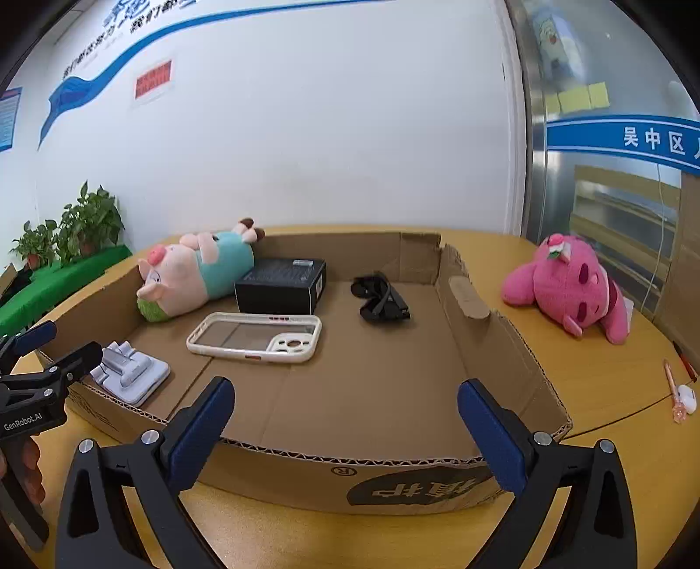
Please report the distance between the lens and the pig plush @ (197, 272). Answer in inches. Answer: 12.3 in.
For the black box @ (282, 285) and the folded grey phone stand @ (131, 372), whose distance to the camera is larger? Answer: The black box.
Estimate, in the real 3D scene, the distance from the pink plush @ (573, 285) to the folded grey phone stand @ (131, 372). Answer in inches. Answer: 18.9 in.
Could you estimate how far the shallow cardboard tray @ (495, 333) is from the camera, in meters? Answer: 0.174 m.
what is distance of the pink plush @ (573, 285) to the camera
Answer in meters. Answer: 0.230 m.
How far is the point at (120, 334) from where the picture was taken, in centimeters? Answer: 26.1 cm.
